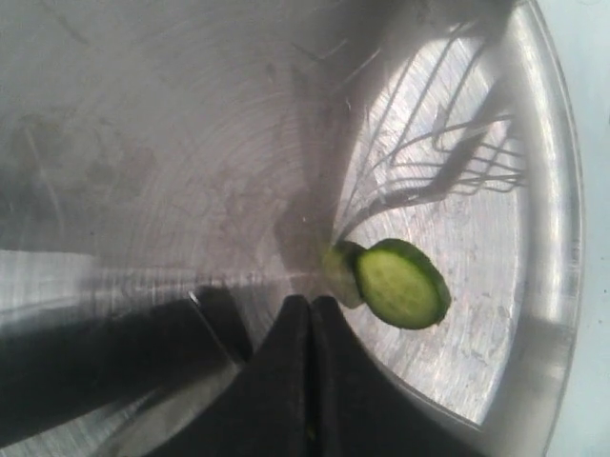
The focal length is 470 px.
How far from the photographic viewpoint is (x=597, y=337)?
9.21 inches

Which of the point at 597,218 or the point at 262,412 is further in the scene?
the point at 597,218

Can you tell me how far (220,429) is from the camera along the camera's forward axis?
64 millimetres

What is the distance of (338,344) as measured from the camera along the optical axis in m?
0.091

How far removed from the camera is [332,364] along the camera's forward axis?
84 mm

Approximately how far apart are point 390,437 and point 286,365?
0.084 feet

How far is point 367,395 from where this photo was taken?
0.074 meters

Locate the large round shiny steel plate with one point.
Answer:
(558,238)

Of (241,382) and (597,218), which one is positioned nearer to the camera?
(241,382)

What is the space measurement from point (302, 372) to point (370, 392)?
13mm

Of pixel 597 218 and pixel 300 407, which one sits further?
pixel 597 218

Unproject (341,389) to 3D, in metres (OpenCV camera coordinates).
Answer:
(0.006, 0.029, 0.076)

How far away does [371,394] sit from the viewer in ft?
0.244

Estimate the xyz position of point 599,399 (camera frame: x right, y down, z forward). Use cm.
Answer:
(14.8, 9.6, 23.7)

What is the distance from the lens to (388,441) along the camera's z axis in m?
0.062

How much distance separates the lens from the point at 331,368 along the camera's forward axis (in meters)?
0.083

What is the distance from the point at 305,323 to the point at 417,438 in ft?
0.131
